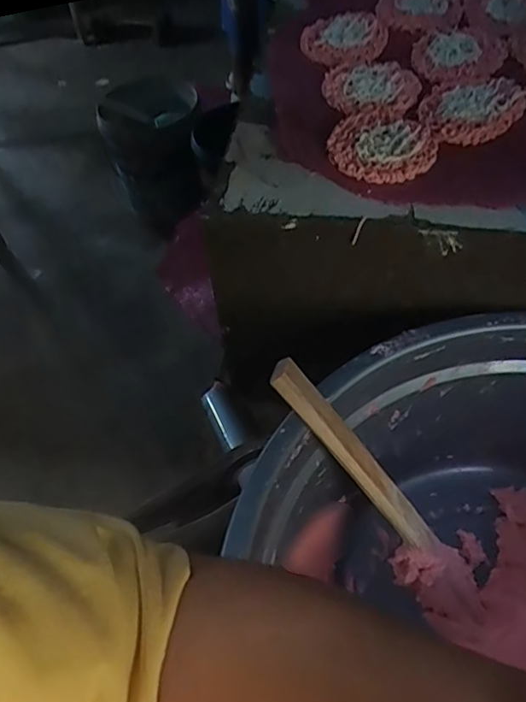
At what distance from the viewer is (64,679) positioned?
0.164 m

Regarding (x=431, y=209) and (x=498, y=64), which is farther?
(x=498, y=64)

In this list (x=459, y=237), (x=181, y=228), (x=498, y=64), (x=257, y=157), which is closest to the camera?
(x=459, y=237)

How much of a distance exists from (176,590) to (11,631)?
0.057 m

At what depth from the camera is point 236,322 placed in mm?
476

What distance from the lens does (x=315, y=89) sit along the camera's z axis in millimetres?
458

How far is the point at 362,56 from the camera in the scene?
0.487m

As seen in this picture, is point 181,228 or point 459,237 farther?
point 181,228

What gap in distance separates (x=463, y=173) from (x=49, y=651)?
376mm

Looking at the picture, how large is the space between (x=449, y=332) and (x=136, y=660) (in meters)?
0.297

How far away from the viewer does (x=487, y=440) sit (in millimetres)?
484

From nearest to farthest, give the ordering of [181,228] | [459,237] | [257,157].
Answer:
[459,237]
[257,157]
[181,228]

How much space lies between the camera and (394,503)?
1.255ft

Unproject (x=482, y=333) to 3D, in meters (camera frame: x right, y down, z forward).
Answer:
(0.155, -0.012, 0.399)

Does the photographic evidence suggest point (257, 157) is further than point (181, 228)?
No

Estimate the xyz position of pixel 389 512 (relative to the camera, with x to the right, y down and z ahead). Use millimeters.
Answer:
(85, 109, 380)

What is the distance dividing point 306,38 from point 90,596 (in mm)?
502

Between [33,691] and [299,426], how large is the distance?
0.223m

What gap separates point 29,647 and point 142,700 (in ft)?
0.150

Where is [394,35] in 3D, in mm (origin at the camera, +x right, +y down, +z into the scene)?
(116, -280, 502)

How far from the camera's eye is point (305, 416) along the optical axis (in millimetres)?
343

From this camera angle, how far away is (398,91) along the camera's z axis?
454mm

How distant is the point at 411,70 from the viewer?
474mm
